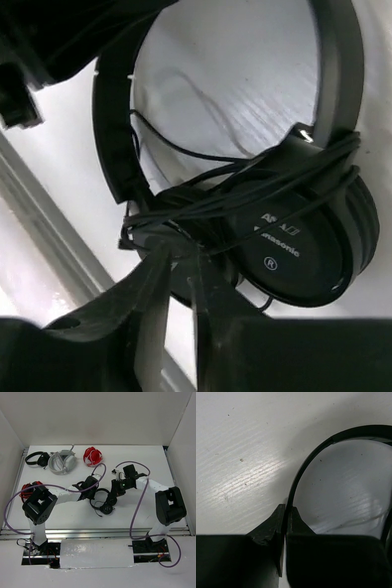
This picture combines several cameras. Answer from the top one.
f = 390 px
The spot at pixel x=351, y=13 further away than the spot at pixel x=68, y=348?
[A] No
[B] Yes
B

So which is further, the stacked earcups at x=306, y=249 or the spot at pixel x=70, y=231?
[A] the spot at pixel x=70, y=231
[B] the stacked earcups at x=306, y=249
A

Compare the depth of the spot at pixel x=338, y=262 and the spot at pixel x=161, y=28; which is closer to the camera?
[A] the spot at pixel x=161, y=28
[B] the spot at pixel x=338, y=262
B

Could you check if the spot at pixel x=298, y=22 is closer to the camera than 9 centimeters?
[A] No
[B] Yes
A

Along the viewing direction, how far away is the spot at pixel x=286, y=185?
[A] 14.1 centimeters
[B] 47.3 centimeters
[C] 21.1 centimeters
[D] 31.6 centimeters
A

